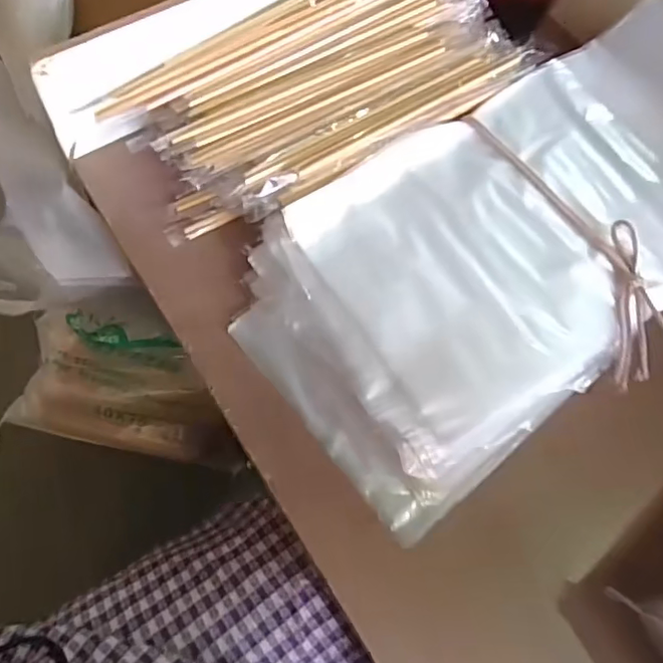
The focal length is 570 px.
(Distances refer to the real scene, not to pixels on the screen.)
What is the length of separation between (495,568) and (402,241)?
273mm

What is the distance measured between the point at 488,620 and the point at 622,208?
1.112ft

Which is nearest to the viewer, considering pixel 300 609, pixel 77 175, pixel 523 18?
pixel 300 609

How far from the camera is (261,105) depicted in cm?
43.8

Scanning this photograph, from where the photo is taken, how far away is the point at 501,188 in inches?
18.08

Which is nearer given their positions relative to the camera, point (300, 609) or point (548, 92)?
point (300, 609)

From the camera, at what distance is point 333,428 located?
1.374ft

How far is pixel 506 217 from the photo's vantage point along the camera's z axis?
0.453 metres

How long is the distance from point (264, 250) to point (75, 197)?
6.83 inches

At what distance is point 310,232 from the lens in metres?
0.415

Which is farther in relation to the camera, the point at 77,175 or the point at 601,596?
the point at 77,175

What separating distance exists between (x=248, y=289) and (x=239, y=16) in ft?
0.731

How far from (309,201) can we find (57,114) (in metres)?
0.206

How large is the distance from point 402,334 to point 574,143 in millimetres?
228

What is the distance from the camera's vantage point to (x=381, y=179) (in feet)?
1.448

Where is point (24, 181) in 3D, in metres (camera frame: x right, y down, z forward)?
(-0.257, -0.126, 0.435)

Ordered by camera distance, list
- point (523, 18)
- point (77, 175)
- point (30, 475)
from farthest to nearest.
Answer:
point (30, 475), point (523, 18), point (77, 175)

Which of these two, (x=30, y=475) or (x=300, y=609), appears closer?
(x=300, y=609)

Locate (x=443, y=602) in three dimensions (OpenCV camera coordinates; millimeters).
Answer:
(87, 222, 496)

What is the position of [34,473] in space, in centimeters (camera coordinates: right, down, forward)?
(-47.0, 22.2, 84.2)

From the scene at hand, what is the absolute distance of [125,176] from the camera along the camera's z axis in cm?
45.9

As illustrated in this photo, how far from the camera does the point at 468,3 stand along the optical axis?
1.658 ft

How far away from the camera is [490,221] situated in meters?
0.450
